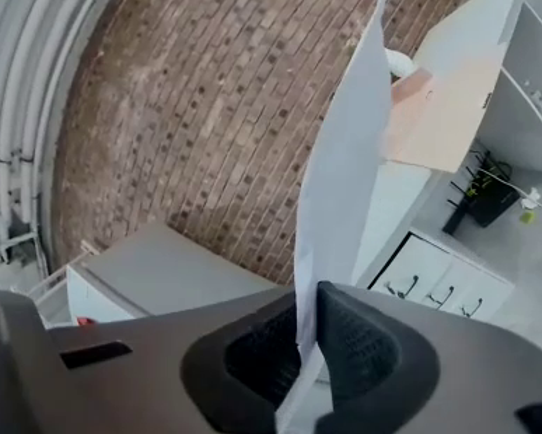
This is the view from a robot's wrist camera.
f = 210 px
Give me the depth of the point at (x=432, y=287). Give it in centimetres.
Roughly 54.0 centimetres from the viewpoint.
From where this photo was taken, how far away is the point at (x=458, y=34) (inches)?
Close to 14.4 inches.
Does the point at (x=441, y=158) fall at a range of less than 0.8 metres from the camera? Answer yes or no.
Yes.
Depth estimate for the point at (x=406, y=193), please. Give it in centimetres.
The camera is 43.7 centimetres from the point at (x=406, y=193).
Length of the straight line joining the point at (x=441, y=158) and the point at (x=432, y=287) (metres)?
Around 0.432 metres.
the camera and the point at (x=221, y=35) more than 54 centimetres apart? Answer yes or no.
Yes.
